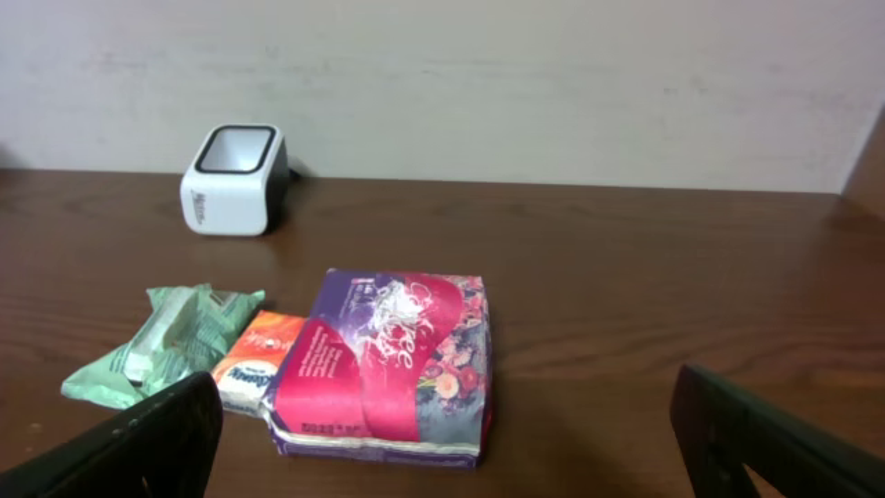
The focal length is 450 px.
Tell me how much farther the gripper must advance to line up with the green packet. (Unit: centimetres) 16.2
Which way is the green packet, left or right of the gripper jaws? left
